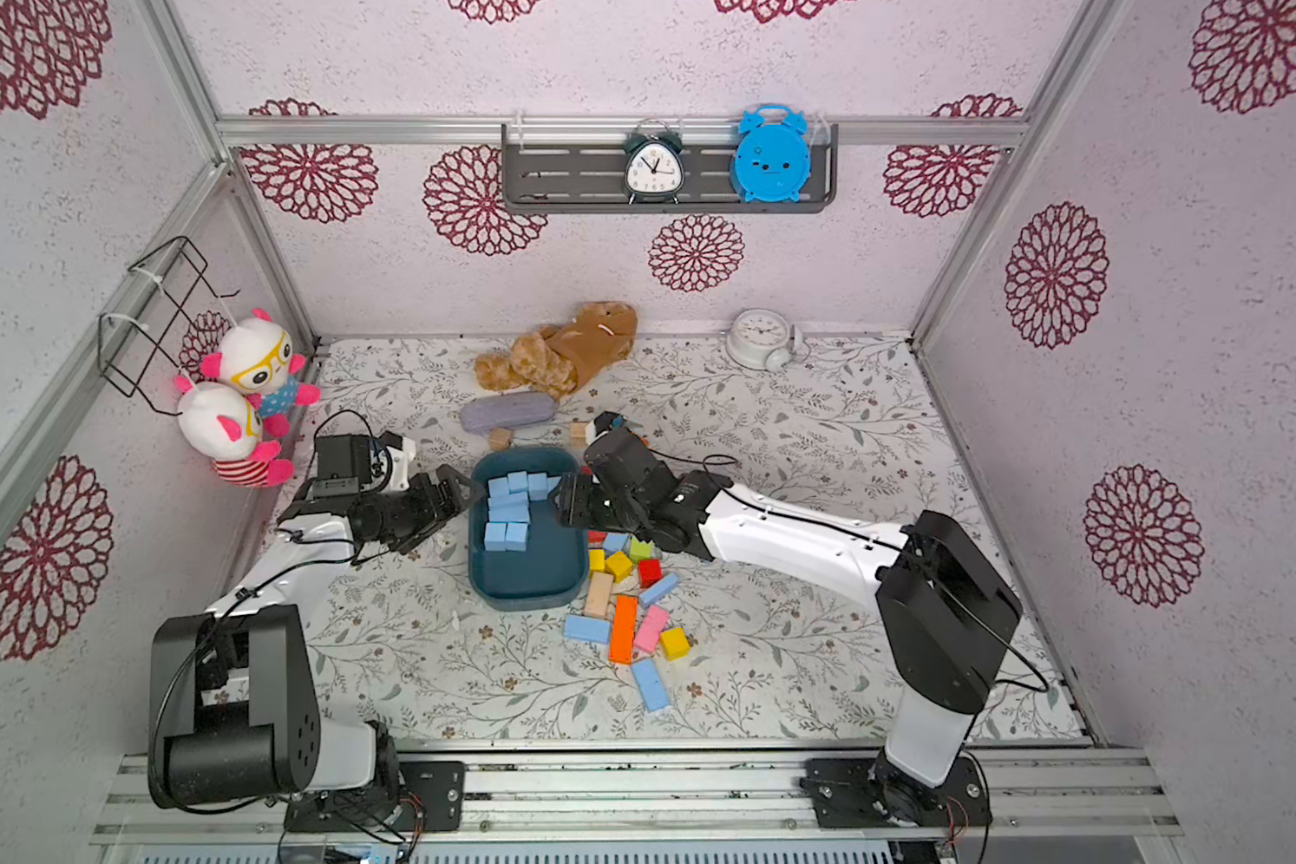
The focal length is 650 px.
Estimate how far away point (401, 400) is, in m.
1.152
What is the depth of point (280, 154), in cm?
99.1
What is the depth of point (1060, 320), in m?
0.930
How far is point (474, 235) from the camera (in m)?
1.114
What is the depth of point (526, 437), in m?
1.091
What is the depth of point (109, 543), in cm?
76.5
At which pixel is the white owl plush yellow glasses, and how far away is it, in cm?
(256, 356), 95.1 cm
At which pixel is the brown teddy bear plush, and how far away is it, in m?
(553, 360), 1.056 m
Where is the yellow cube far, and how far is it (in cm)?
(675, 644), 85.7 cm
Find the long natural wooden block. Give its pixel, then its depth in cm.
(598, 601), 88.7 cm
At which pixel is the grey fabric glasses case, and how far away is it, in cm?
(479, 415), 108.8 cm
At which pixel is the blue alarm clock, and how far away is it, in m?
(771, 159), 0.916 m
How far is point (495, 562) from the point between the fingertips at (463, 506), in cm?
10.6
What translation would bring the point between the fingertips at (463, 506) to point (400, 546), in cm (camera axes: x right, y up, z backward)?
-6.6, -3.8, 7.7
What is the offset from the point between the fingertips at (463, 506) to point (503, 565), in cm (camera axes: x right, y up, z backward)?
5.0, -9.3, -4.2
